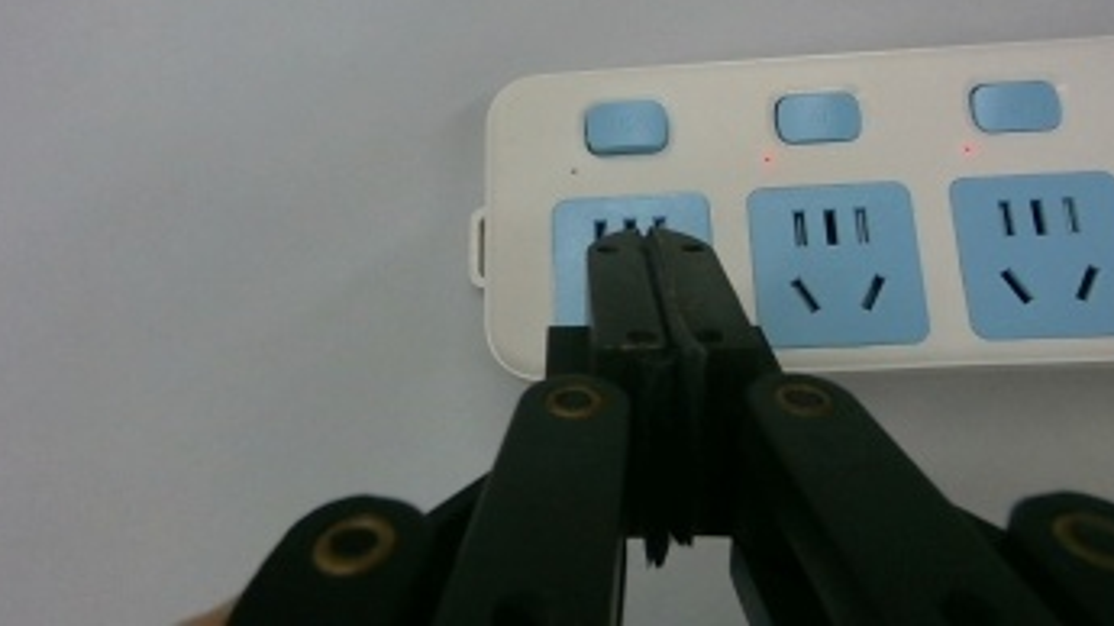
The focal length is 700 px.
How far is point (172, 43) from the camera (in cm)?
21.1
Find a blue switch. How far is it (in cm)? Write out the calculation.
Position in the image: (624, 130)
Endpoints: (586, 129), (666, 129)
Span in the image = 666 − 586 = 80 px
Actual span ≈ 1.8 cm
Depth = focal length × actual span / span in the image = 700 × 1.8 / 80 = 15.8 cm
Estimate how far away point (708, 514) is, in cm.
8.0
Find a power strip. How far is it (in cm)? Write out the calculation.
Position in the image: (873, 198)
Endpoints: (868, 57), (875, 370)
Span in the image = √((875 − 868)² + (370 − 57)²) = 313 px
Actual span ≈ 7.0 cm
Depth = focal length × actual span / span in the image = 700 × 7.0 / 313 = 15.7 cm
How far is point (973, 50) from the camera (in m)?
0.156
